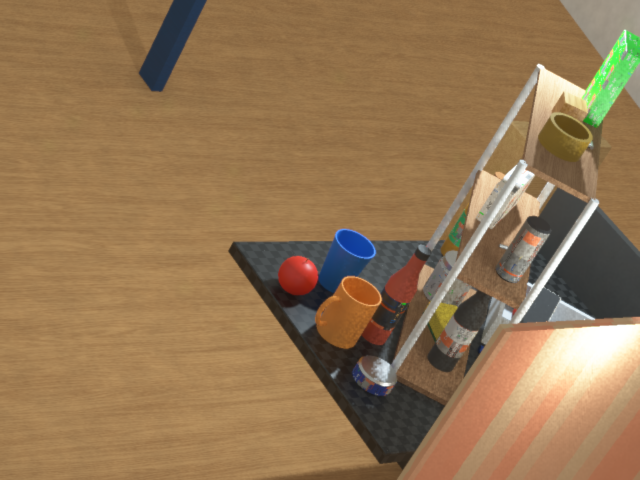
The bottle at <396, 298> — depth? 357 centimetres
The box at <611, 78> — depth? 351 centimetres
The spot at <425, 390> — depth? 356 centimetres
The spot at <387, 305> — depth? 358 centimetres
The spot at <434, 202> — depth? 585 centimetres
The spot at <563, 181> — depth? 330 centimetres
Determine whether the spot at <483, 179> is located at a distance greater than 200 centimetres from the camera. yes
